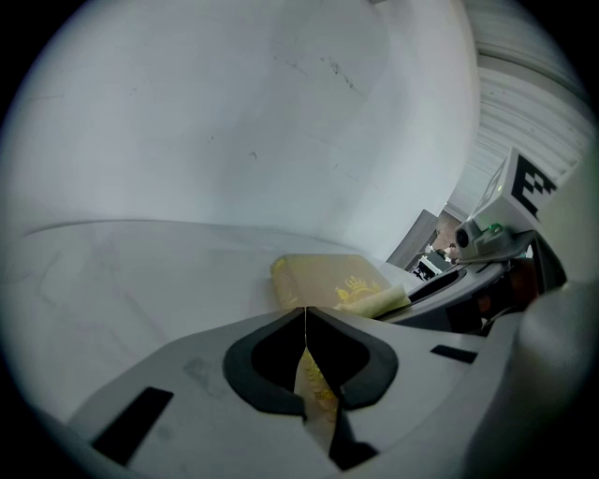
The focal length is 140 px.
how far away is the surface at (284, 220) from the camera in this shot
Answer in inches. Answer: It's about 11.2 in away.
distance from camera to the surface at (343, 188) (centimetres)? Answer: The depth is 31.1 cm.
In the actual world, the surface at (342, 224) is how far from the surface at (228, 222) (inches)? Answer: Close to 11.5 in.
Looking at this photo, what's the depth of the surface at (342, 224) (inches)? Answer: Maybe 15.4 in.
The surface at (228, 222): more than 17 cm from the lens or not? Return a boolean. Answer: true
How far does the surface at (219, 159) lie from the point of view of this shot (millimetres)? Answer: It's 164 mm away.
